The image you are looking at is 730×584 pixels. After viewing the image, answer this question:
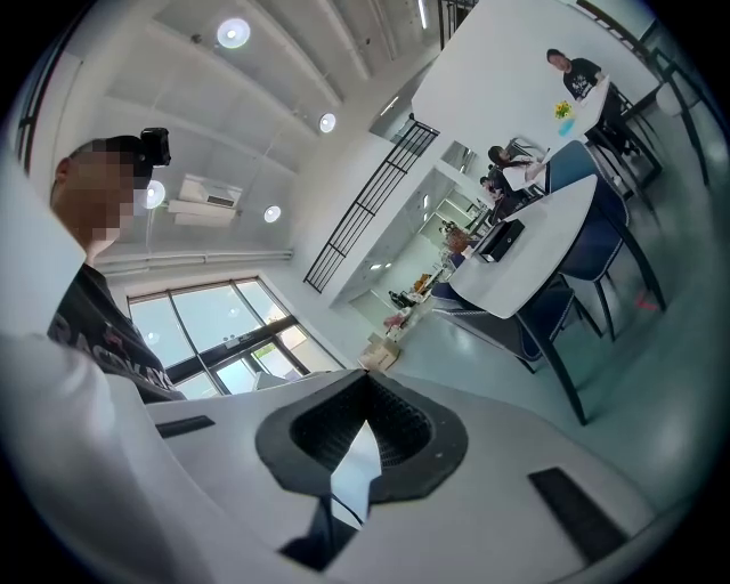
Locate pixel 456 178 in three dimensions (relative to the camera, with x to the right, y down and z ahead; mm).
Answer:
(2281, -2747, 3659)

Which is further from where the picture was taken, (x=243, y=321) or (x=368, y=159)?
(x=368, y=159)

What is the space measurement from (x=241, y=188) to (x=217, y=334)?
367.7cm

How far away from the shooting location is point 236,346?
9.376 ft

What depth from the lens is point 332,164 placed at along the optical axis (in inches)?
179.74

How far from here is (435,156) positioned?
3.721 metres

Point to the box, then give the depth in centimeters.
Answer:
(502, 240), 68.0 centimeters

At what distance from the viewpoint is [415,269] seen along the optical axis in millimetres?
6448

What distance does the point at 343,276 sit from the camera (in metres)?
5.267

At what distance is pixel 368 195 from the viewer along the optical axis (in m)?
4.572

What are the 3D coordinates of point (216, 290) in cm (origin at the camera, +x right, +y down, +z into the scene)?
(-378.6, 8.6, 353.7)

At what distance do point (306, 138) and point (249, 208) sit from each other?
2.653m

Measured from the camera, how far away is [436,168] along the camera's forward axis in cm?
379.1

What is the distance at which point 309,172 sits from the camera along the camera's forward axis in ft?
15.621

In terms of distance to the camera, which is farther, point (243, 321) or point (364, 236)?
point (364, 236)

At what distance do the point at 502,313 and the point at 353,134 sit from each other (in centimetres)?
607.2

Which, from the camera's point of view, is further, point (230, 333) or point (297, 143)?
point (297, 143)

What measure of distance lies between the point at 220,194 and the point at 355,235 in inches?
140.69
